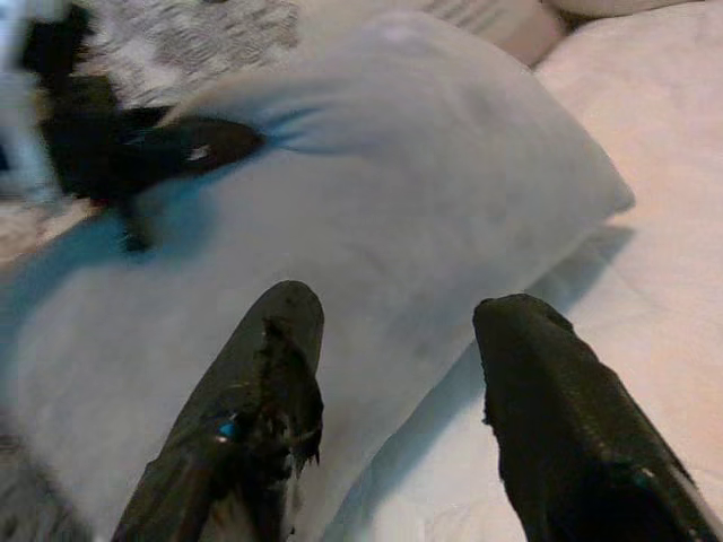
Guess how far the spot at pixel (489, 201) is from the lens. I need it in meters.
0.275 meters

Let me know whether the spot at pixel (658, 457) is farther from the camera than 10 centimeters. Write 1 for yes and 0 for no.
0

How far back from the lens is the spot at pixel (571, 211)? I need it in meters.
0.309 meters

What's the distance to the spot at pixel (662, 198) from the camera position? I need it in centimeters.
41.8 centimeters

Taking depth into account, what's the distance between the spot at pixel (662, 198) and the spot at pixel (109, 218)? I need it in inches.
17.5 inches

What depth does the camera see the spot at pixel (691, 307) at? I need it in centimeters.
31.5 centimeters

